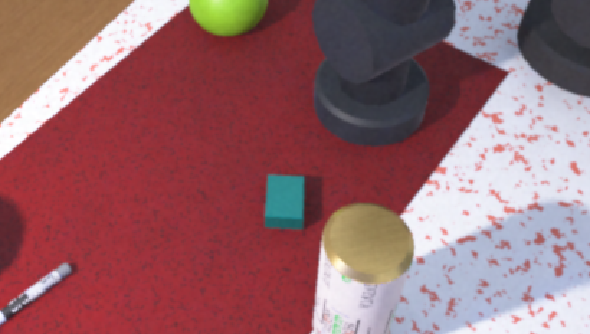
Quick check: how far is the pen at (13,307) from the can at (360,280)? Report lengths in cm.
27.6 centimetres
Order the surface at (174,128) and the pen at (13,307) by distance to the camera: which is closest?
the pen at (13,307)
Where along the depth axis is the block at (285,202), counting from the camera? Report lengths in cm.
55.3 centimetres
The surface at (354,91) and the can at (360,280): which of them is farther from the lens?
the surface at (354,91)
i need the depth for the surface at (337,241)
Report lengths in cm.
40.4 centimetres
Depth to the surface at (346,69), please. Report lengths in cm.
55.1 centimetres
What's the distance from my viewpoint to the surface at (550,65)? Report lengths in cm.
64.3 centimetres
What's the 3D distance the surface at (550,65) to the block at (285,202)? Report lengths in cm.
28.3 centimetres
